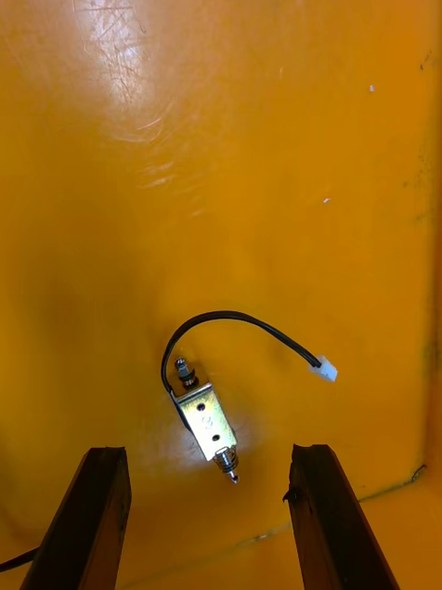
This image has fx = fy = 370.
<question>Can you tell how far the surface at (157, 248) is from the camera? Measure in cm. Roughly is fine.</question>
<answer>12</answer>
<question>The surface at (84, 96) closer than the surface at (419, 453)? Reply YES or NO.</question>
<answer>YES.</answer>
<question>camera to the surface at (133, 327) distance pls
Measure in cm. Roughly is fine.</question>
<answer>13</answer>
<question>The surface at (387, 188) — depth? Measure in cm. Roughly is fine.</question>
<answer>14</answer>
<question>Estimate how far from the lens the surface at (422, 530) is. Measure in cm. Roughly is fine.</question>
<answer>18</answer>
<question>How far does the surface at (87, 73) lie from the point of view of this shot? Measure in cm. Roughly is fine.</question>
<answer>10</answer>
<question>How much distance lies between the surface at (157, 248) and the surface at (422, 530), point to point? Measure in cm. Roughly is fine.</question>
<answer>18</answer>
